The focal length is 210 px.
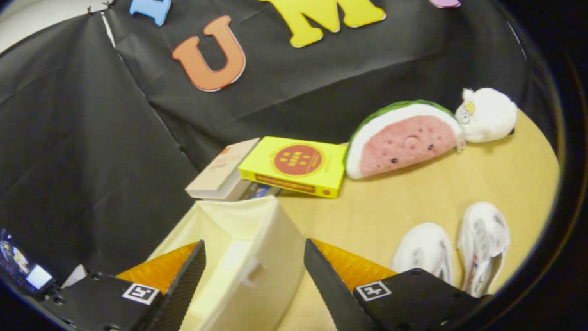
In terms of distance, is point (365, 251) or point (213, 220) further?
point (213, 220)

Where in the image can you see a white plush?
(486,114)

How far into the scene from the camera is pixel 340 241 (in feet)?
1.187

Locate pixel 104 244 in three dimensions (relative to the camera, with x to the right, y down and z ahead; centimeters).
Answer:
(-85.9, 47.3, 58.2)

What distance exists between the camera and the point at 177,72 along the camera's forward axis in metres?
0.726

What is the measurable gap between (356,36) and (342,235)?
2.184 feet

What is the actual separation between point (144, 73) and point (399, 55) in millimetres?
1136

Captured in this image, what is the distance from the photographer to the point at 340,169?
490 mm

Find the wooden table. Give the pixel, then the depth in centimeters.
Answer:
(388, 205), 39.0 centimeters

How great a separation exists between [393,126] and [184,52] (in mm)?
860

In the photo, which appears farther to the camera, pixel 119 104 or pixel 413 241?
pixel 119 104

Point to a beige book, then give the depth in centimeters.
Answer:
(221, 173), 56.8 centimeters

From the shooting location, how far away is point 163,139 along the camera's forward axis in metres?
0.906

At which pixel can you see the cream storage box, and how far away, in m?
(244, 263), 0.206 m

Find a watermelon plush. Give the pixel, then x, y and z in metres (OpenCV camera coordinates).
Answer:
(404,138), at (0.243, -0.061, 0.399)

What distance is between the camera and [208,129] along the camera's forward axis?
0.873m

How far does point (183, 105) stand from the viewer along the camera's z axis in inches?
32.27

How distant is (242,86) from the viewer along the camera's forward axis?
0.728 m

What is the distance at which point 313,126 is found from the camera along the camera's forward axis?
770 mm

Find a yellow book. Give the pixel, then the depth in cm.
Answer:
(294, 166), 51.8 cm

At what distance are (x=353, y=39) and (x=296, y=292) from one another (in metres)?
0.783

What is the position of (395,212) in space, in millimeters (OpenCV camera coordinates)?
(205, 109, 365)

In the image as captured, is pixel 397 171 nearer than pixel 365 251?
No
